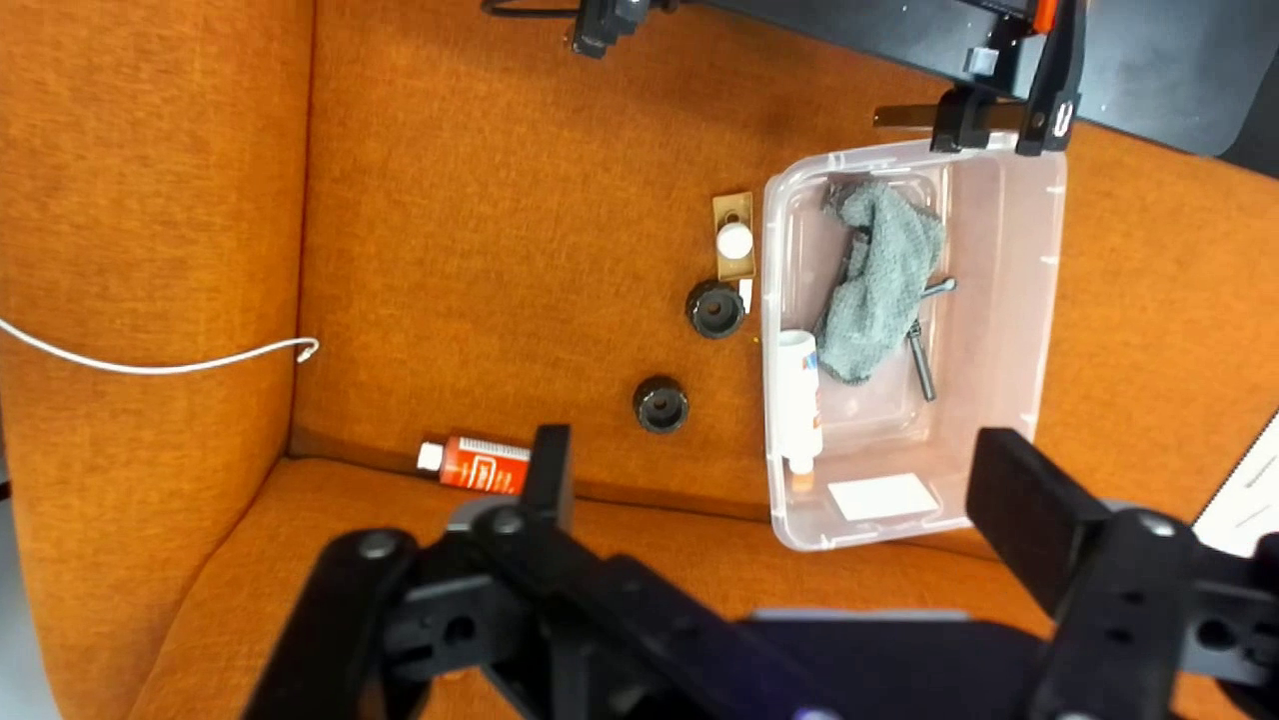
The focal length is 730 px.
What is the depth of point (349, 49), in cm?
67.0
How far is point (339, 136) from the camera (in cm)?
69.6
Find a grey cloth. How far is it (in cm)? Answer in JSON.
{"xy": [879, 280], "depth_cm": 74.6}
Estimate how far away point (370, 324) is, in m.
0.77
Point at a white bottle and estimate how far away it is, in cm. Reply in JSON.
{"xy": [799, 394], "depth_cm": 77.0}
